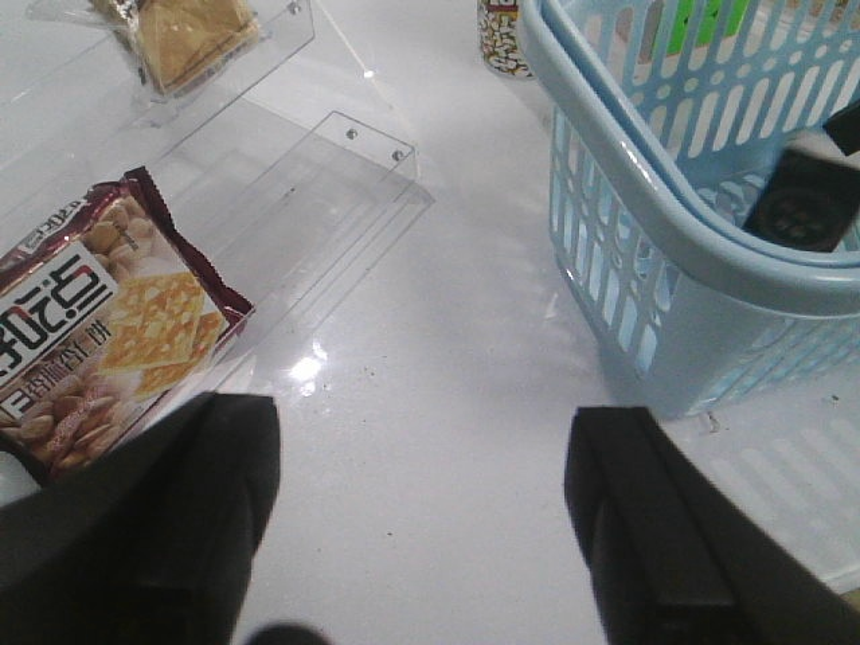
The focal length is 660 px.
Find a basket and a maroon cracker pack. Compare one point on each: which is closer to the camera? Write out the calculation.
Basket: pixel (681, 97), depth ≈ 42.5 cm
Maroon cracker pack: pixel (114, 308), depth ≈ 34.5 cm
Comparison: 34.5 < 42.5
Closer: maroon cracker pack
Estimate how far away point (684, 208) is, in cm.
23.9
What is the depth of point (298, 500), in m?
0.372
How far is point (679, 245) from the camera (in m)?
0.238
